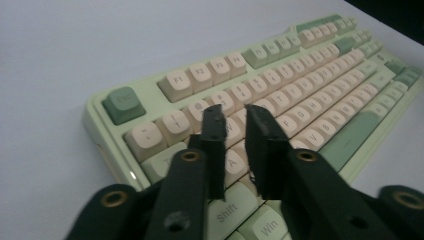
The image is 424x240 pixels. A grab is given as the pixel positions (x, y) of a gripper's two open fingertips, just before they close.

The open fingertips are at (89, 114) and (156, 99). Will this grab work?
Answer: Yes

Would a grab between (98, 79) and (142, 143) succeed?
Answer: No

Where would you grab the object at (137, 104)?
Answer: [[91, 121], [154, 95]]

